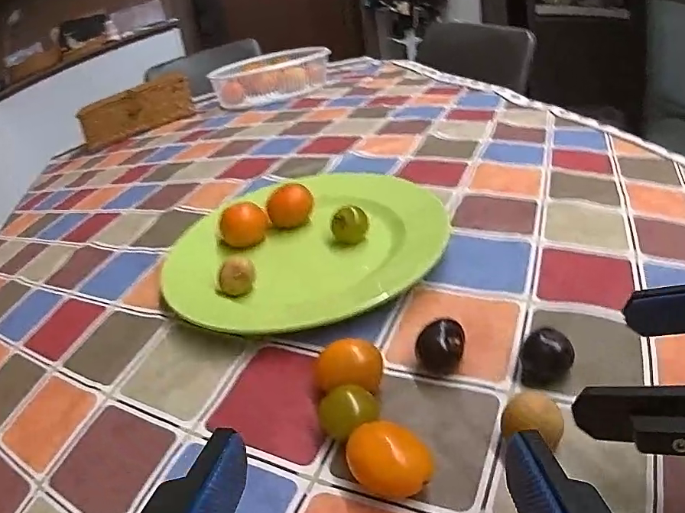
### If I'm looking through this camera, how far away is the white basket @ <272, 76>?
809 mm

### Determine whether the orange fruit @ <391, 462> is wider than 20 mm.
Yes

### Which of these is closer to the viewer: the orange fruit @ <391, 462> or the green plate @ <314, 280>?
The orange fruit

